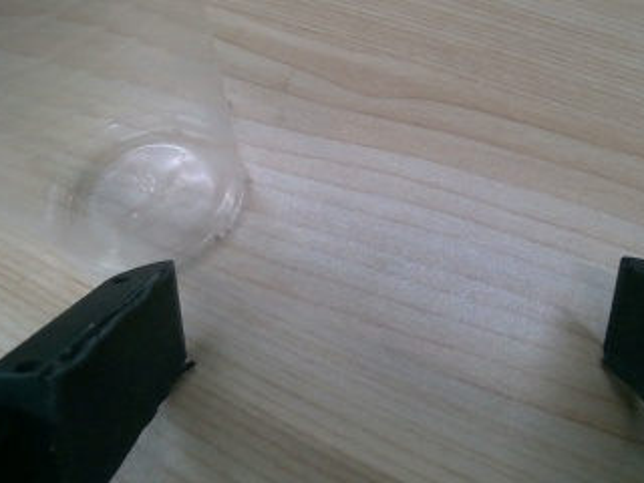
Depth estimate for the cup at column 155, row 192, please. Answer: Approximately 11.9 centimetres.
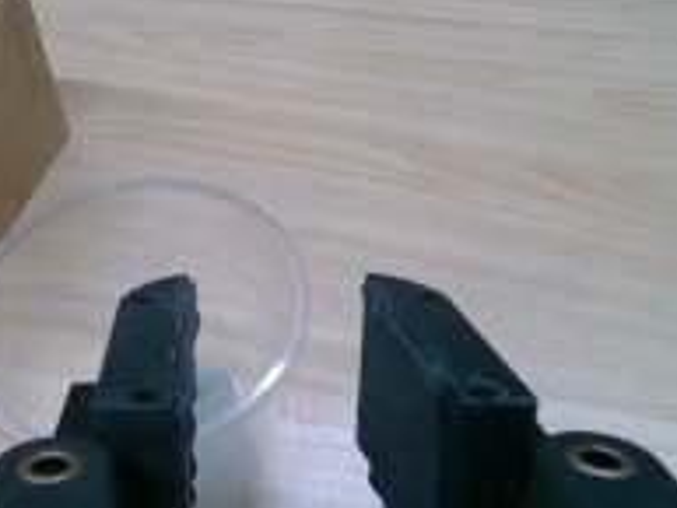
Depth estimate for the point at column 412, row 243, please. Answer: Approximately 28.8 centimetres.
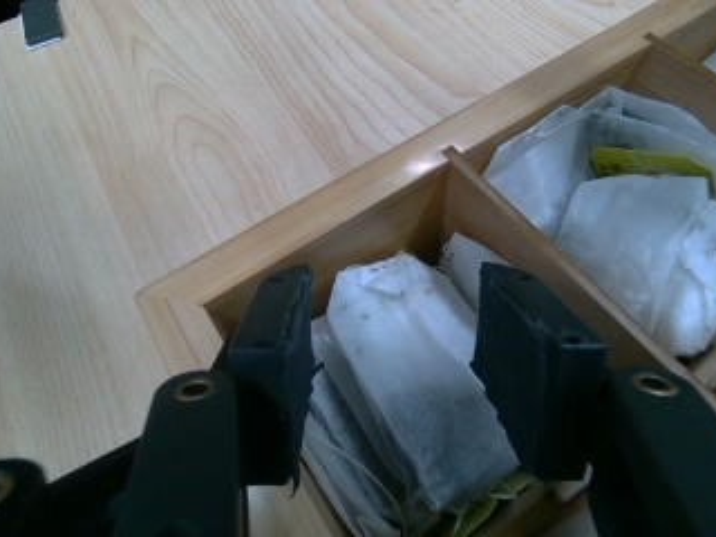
Depth estimate for the point at column 665, row 316, please. Answer: Approximately 10.5 centimetres.
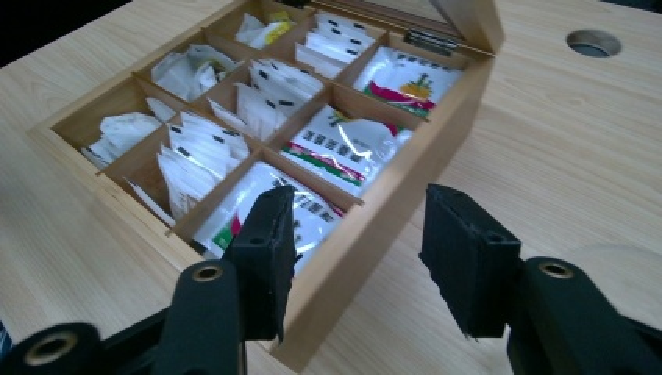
Depth estimate for the sachet at column 344, row 144, please. Answer: Approximately 20.3 centimetres.
